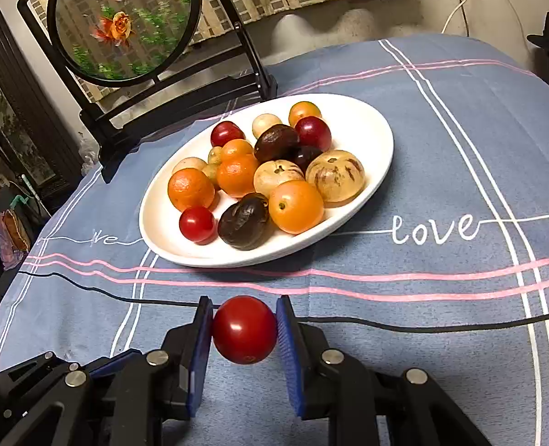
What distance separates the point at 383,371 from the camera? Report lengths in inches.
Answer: Somewhere near 4.9 inches.
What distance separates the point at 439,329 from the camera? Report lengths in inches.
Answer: Somewhere near 5.1 inches.
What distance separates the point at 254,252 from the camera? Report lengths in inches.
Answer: Somewhere near 6.7 inches.
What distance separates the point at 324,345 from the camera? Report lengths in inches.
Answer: Somewhere near 3.5 inches.
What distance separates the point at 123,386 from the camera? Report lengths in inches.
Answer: Somewhere near 2.3 inches.
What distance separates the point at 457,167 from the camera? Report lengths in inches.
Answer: Somewhere near 7.6 inches.
